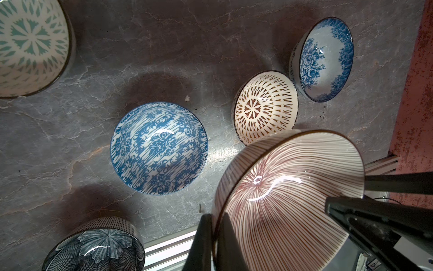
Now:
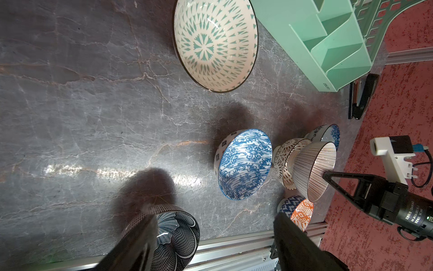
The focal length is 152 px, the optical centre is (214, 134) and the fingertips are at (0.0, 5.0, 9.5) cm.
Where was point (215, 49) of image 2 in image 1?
[47, 29]
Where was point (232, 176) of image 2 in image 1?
[175, 163]
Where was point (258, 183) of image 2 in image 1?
[201, 163]
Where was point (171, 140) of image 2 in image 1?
[78, 155]
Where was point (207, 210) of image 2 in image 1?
[173, 202]
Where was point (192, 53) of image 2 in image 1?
[21, 54]
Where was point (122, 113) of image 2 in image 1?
[4, 154]
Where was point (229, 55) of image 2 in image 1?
[64, 26]
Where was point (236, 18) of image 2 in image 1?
out of view
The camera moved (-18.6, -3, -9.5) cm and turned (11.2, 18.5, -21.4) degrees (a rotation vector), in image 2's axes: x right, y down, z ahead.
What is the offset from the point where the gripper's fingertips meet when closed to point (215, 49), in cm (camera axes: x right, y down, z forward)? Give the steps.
Match in image 1: (47, 29)
Lens distortion: small
Corrected for the turn = (47, 29) rotated by (-11.2, -18.5, 21.4) degrees = (8, -42)
Disparity in x = 8 - 215 = -207 px
Pixels from centre = 8 - 214 = -206 px
Depth = (focal length * move right - pixels from centre * move ahead) / disparity = (152 * (-18.6) - (-206) * (-9.5)) / (-207) = (-2827.2 - 1957) / (-207) = -4784.2 / (-207) = 23.1 cm
Right of the camera ~ 0.0 cm
Down from the camera ~ -12.1 cm
Offset = (right, down, depth) - fingertips = (0.0, -12.1, 23.1) - (0.0, 5.0, 9.5) = (0.0, -17.1, 13.6) cm
Between the fingers? no
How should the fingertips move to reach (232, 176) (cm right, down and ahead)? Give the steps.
Match in image 1: (175, 163)
Lens distortion: small
Corrected for the turn = (175, 163) rotated by (-11.2, -18.5, 21.4) degrees = (96, 172)
Disparity in x = 96 - 232 = -136 px
Pixels from centre = 96 - 214 = -118 px
Depth = (focal length * move right - pixels from centre * move ahead) / disparity = (152 * (-18.6) - (-118) * (-9.5)) / (-136) = (-2827.2 - 1121) / (-136) = -3948.2 / (-136) = 29.0 cm
Right of the camera ~ 3.3 cm
Down from the camera ~ 7.5 cm
Offset = (right, down, depth) - fingertips = (3.3, 7.5, 29.0) - (0.0, 5.0, 9.5) = (3.3, 2.5, 19.5) cm
Between the fingers? no
